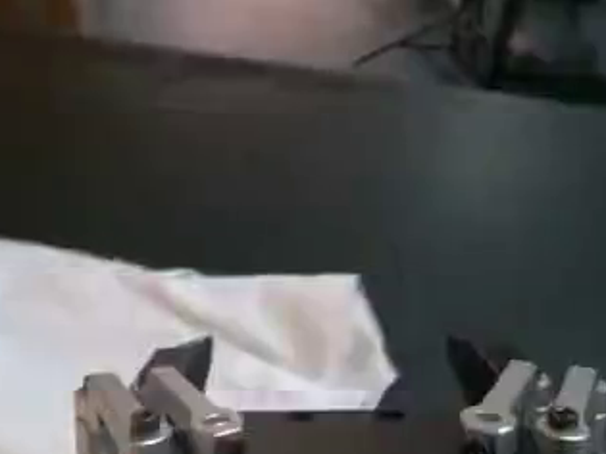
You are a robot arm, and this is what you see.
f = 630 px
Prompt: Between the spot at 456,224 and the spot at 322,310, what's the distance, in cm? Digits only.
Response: 12.6

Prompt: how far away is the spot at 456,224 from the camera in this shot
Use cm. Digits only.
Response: 41.1

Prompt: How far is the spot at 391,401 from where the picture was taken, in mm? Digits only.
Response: 305

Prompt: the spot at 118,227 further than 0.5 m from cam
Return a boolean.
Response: false

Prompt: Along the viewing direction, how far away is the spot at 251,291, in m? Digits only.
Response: 0.347

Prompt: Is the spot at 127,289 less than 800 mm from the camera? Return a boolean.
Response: true

